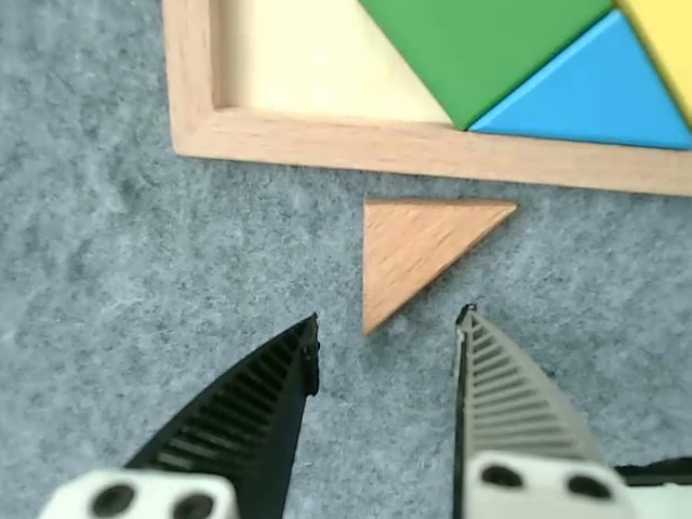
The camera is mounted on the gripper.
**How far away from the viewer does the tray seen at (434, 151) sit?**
roughly 105 millimeters

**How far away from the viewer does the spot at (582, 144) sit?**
roughly 103 millimeters

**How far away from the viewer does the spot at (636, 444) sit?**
roughly 146 millimeters

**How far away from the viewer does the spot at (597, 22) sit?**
roughly 94 millimeters

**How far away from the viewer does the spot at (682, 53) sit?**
roughly 94 millimeters

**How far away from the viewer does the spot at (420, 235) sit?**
roughly 113 millimeters

